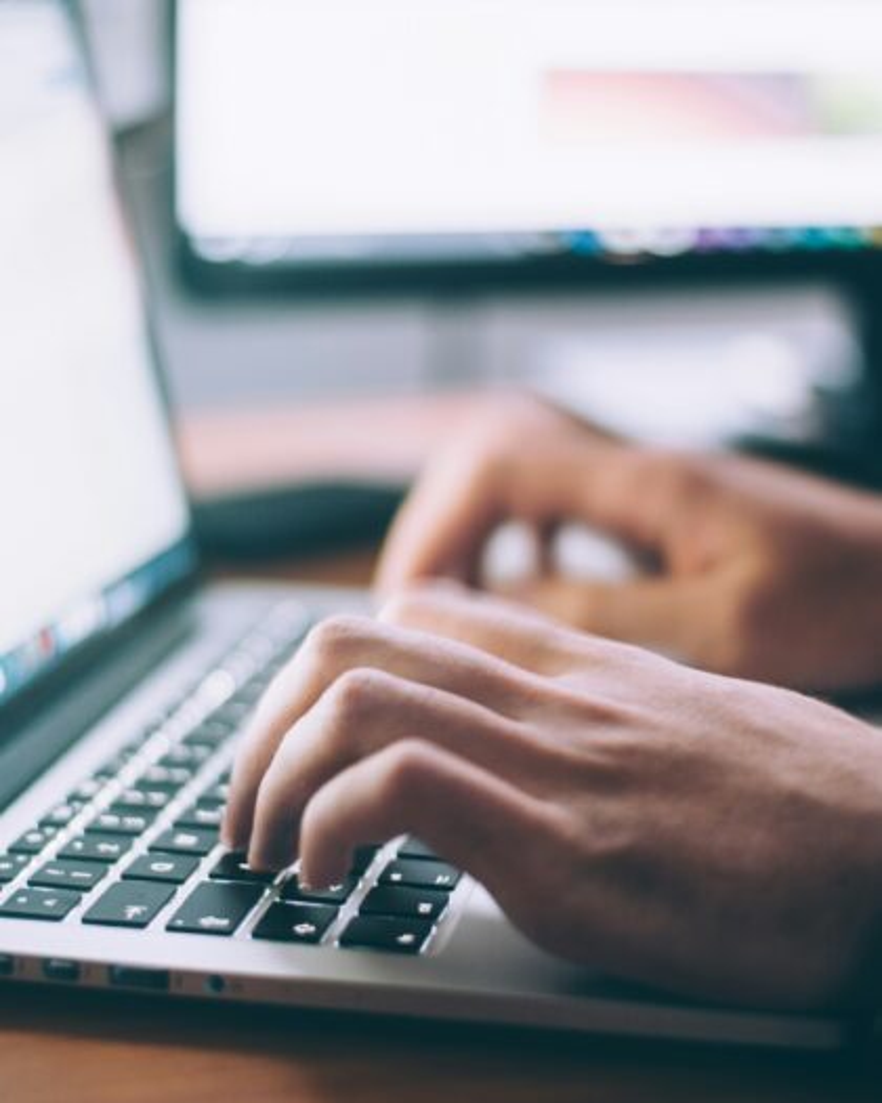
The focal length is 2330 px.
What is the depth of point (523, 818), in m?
0.42
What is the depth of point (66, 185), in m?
0.63
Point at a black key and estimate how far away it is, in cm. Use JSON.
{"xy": [387, 935], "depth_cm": 44.3}
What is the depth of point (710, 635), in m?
0.62
